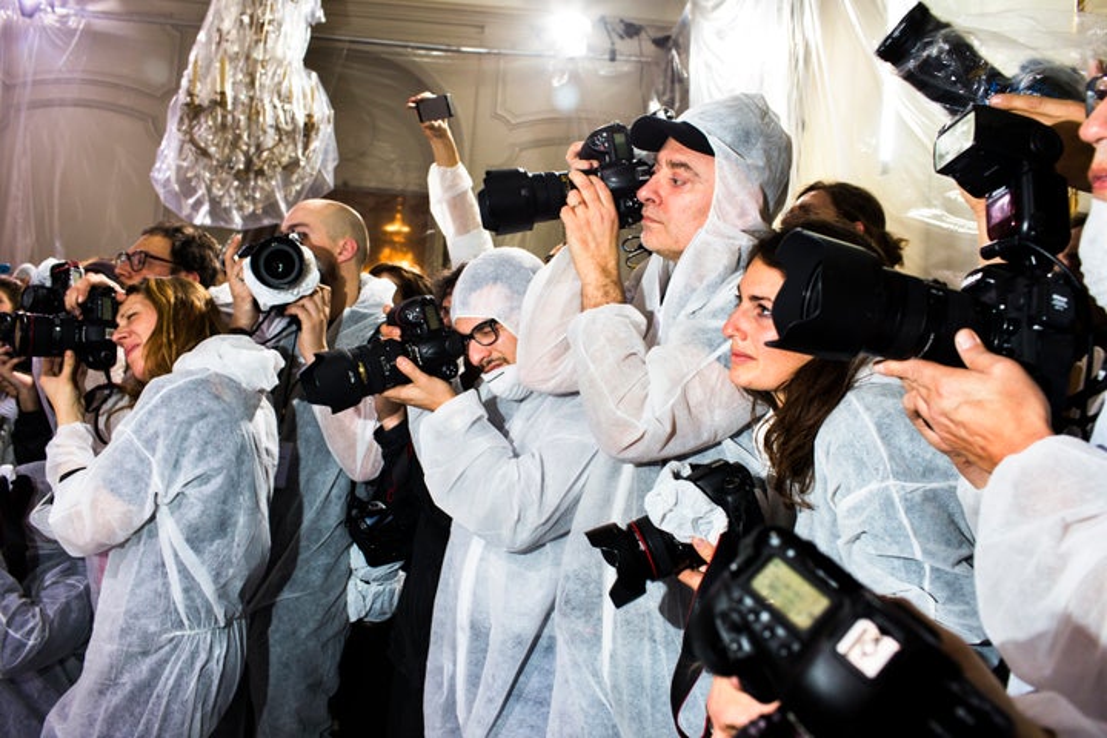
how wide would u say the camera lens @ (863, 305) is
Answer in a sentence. My estimate is 9.7 cm.
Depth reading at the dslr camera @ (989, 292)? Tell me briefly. 119.7 cm or so.
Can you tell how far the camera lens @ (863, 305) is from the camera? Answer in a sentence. The depth is 115.3 cm.
